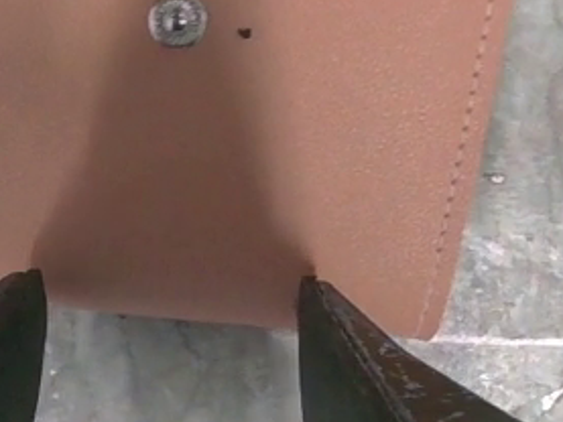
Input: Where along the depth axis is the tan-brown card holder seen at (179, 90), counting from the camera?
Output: Close to 0.144m.
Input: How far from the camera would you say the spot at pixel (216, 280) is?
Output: The camera is 0.153m from the spot at pixel (216, 280).
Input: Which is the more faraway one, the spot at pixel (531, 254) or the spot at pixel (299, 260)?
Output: The spot at pixel (531, 254) is further away.
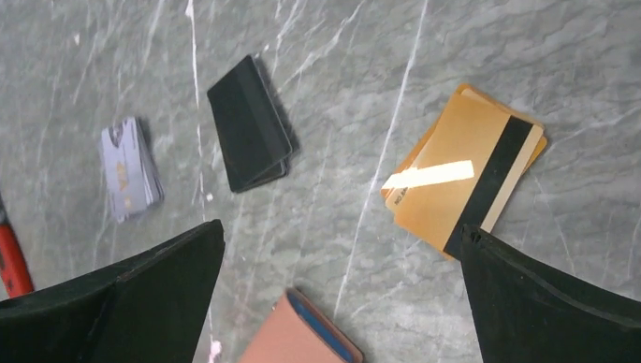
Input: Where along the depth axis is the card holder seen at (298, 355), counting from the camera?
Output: Close to 0.277m.
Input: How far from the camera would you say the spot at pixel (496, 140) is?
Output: The camera is 0.216m from the spot at pixel (496, 140).
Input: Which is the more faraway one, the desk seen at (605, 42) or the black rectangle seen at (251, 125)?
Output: The black rectangle is further away.
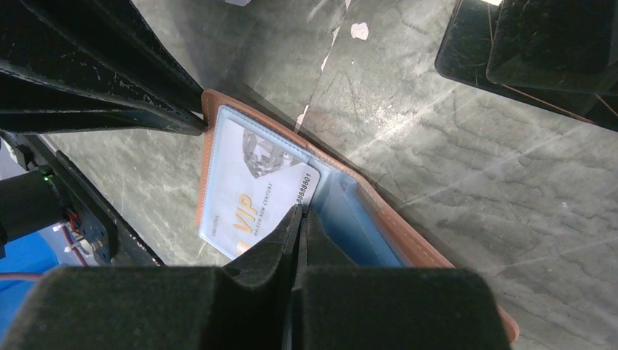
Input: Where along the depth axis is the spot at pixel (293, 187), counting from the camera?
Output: Close to 0.148m.
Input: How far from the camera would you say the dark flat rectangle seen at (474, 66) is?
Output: The camera is 0.091m from the dark flat rectangle seen at (474, 66).
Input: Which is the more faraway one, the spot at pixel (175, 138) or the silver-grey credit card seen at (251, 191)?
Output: The spot at pixel (175, 138) is further away.
